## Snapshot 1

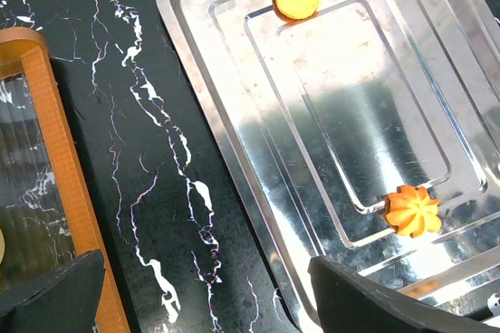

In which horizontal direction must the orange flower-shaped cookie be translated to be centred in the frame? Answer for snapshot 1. left
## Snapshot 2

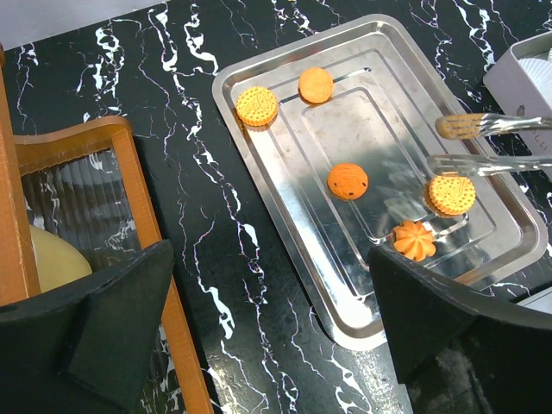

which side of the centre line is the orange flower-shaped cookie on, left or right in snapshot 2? right
